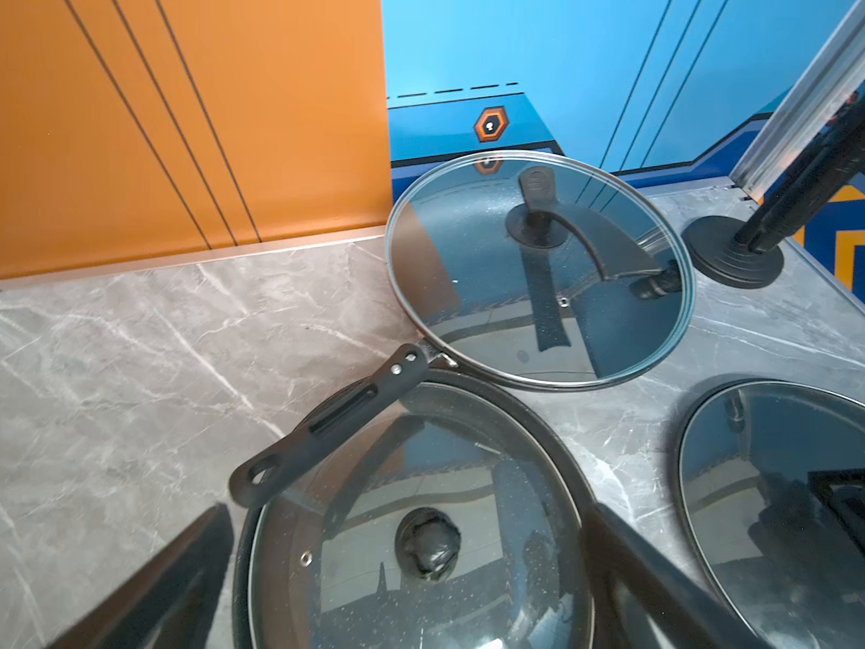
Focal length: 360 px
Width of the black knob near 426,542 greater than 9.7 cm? no
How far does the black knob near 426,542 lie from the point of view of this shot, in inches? 9.4
